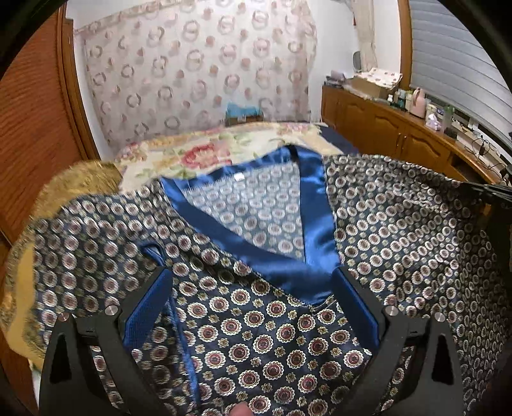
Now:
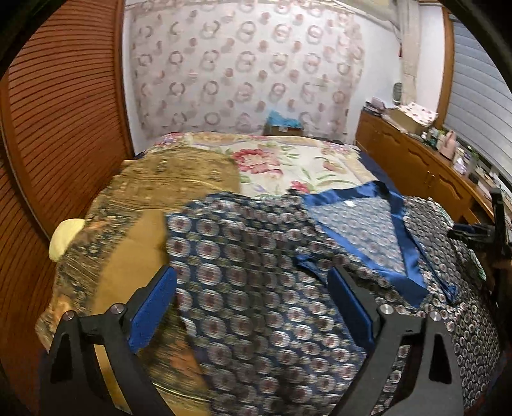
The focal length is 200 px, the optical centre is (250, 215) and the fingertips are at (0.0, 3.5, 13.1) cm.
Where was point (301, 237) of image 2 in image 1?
[151, 223]
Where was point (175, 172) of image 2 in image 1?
[62, 186]
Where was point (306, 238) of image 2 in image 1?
[156, 223]
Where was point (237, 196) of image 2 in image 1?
[94, 196]
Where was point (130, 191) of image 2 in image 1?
[42, 208]
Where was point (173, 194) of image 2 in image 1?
[57, 205]
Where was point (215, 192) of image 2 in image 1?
[77, 197]
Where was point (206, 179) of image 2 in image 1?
[77, 187]
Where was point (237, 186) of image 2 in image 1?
[103, 187]
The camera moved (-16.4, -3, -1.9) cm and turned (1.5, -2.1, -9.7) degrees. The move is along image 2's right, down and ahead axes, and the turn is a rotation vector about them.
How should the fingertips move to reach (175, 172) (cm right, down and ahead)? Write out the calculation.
Match in image 1: (62, 186)
Lens distortion: too large to triangulate
Depth by eye ≈ 21.8 cm
Right of the camera ≈ -8.8 cm
Down from the camera ≈ -5.1 cm
From the fingertips = (right, down, depth) − fingertips = (-8.8, -5.1, 21.8) − (0.0, 3.5, 13.1) = (-8.8, -8.6, 8.7) cm
Between the fingers? no
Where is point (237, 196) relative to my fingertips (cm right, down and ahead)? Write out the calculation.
Match in image 1: (94, 196)
Lens distortion: too large to triangulate
Depth by eye ≈ 21.2 cm
Right of the camera = (x − centre x) × depth / focal length = (237 − 250) × 21.2 / 200 = -1.4 cm
Down from the camera = (y − centre y) × depth / focal length = (196 − 215) × 21.2 / 200 = -2.0 cm
From the fingertips = (right, down, depth) − fingertips = (-1.4, -2.0, 21.2) − (0.0, 3.5, 13.1) = (-1.4, -5.5, 8.1) cm
Between the fingers? no
